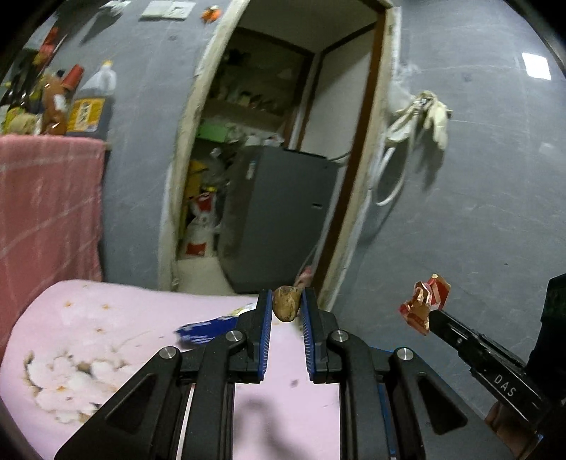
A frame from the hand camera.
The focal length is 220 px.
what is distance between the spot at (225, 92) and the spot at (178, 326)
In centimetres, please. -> 190.7
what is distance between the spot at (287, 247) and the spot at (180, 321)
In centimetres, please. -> 97.3
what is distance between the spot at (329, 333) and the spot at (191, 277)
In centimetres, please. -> 134.9
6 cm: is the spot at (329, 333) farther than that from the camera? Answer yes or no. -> Yes
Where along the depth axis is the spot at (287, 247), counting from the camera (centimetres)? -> 123.2
